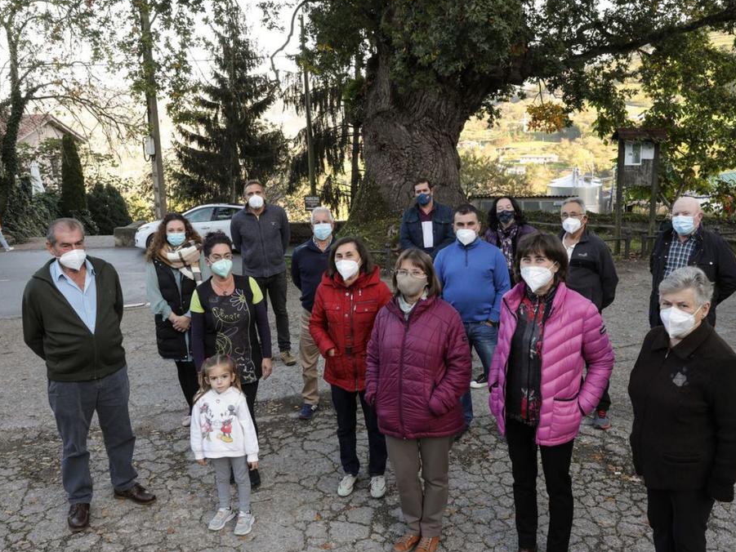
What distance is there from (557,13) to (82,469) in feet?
40.2

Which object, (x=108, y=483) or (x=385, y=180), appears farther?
(x=385, y=180)

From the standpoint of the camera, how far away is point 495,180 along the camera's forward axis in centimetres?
4283

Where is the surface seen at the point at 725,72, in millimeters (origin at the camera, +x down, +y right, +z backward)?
(-5189, 9112, -15648)

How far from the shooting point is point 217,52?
2724 centimetres

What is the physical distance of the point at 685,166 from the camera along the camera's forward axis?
59.8ft

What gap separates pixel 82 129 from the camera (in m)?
22.8

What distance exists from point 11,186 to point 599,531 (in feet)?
88.8

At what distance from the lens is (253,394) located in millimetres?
4492

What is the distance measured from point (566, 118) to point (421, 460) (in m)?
16.6

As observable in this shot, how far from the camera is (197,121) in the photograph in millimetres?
24691

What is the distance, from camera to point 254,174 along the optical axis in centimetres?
2894

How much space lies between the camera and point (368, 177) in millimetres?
13391

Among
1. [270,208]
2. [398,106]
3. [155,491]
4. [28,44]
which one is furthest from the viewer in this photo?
[28,44]

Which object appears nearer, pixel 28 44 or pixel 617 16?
pixel 617 16

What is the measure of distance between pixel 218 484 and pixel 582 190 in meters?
47.5

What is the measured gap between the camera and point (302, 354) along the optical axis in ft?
18.9

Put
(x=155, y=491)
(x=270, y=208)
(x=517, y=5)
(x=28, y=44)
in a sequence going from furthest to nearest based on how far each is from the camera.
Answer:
(x=28, y=44), (x=517, y=5), (x=270, y=208), (x=155, y=491)

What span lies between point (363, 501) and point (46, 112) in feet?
79.2

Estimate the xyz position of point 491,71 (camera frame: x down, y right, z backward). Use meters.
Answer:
(-4.04, 2.44, -12.35)

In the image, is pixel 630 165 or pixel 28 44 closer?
pixel 630 165

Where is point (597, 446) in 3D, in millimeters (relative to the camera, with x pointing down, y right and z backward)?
(1322, 1784, -4835)

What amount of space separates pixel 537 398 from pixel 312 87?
2421cm
